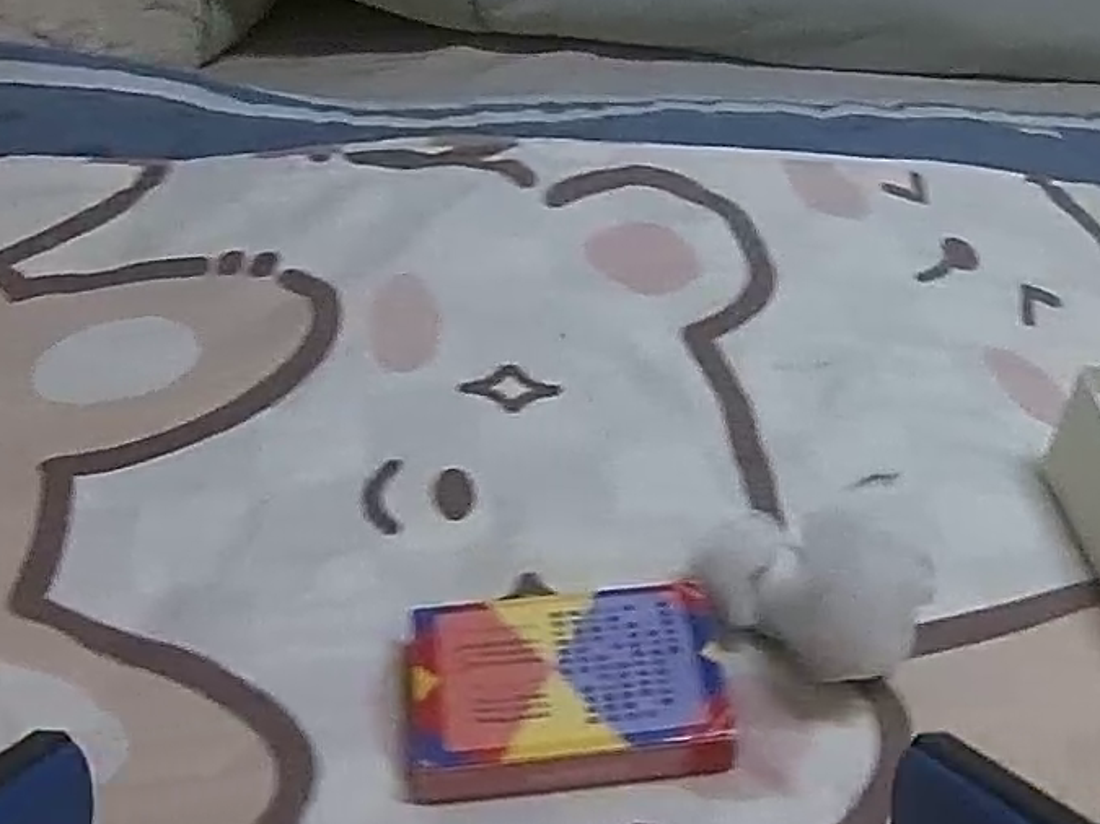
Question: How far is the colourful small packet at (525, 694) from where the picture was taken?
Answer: Around 34.5 cm.

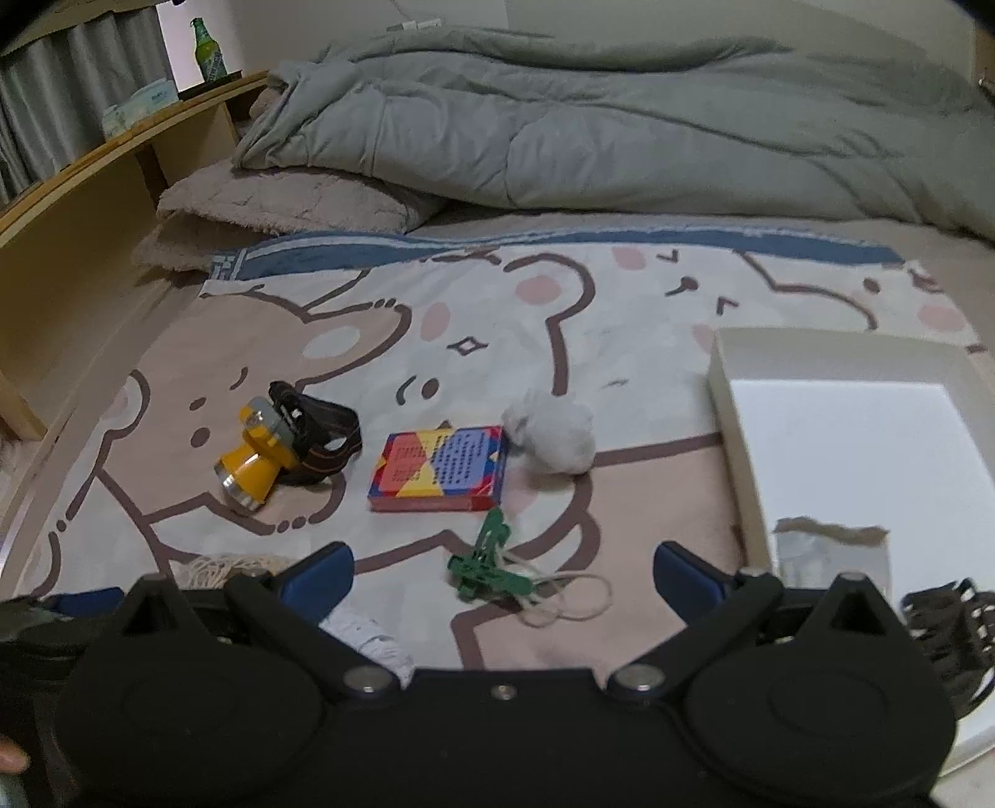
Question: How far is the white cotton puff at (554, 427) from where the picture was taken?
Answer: Around 28.0 cm.

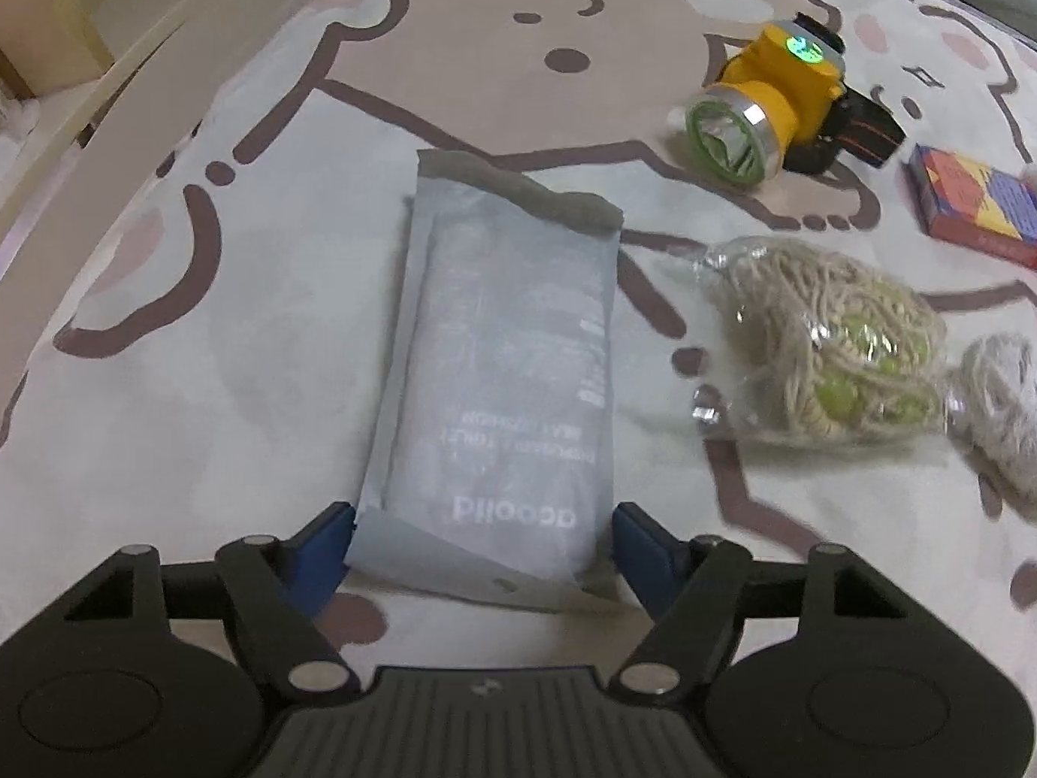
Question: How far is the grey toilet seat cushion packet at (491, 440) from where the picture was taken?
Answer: Around 15.6 cm.

